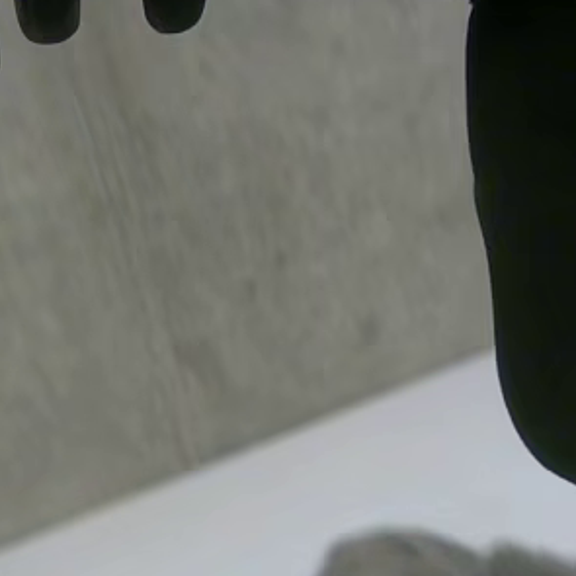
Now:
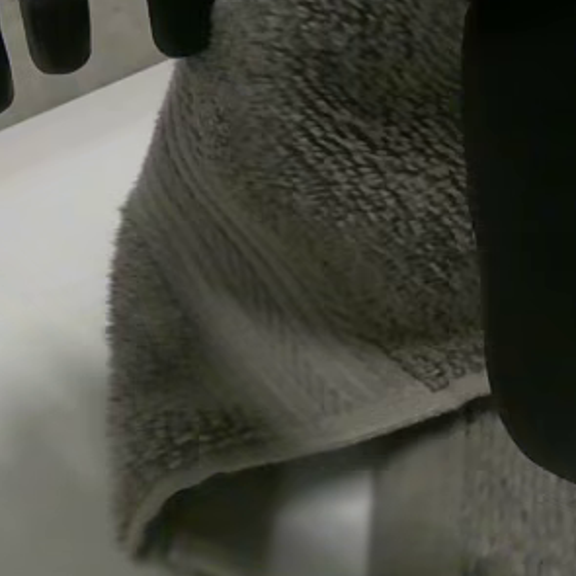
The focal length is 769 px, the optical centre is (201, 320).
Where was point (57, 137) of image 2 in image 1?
[219, 508]
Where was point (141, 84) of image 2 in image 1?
[299, 452]
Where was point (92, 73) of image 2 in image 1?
[256, 431]
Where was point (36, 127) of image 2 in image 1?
[201, 487]
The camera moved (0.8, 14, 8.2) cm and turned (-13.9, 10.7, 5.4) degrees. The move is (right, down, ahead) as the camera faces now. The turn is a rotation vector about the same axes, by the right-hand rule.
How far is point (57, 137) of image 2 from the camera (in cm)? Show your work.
In image 1: (219, 508)
Lens distortion: small
With the camera's turn undone = (219, 508) rotated by (13.9, -10.7, -5.4) degrees = (84, 323)
Shift in y = 323 - 137 = 186 px
Pixels from centre = 323 - 320 = 3 px
Depth = (focal length * move down - pixels from centre * move ahead) / shift = (769 * 14 - 3 * 8.2) / 186 = (10766 - 24.6) / 186 = 10741.4 / 186 = 57.7 cm
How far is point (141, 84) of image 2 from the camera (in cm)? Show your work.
In image 1: (299, 452)
Lens distortion: small
With the camera's turn undone = (299, 452) rotated by (13.9, -10.7, -5.4) degrees = (157, 261)
Shift in y = 261 - 84 = 177 px
Pixels from centre = 261 - 320 = -59 px
Depth = (focal length * move down - pixels from centre * move ahead) / shift = (769 * 14 - (-59) * 8.2) / 177 = (10766 - (-483.8)) / 177 = 11249.8 / 177 = 63.6 cm
